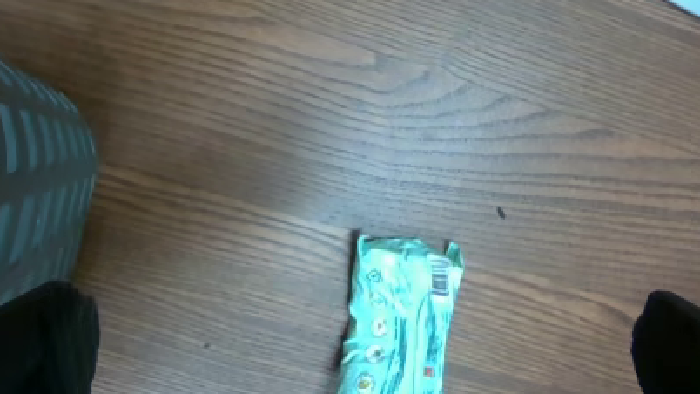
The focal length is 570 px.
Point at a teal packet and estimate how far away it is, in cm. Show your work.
Position in the image: (404, 274)
Edge pixels: (348, 328), (446, 341)
Span in the image = √((446 - 348)² + (341 - 328)²) = 99 px
Actual span ≈ 6.5 cm
Depth = focal length × actual span / span in the image = 570 × 6.5 / 99 = 37.4 cm
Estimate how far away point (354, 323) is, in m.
0.374
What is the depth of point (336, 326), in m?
0.387
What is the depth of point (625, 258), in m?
0.422
